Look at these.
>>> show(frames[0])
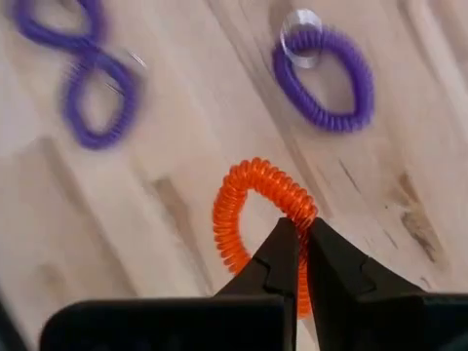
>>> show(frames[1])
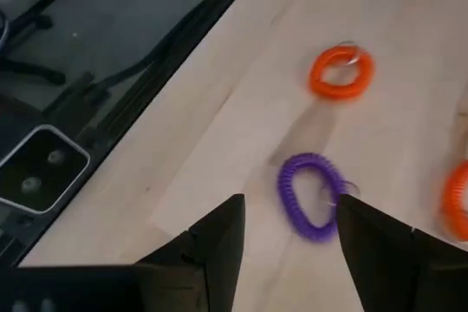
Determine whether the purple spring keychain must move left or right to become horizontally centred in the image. Left.
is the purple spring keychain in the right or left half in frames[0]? Right.
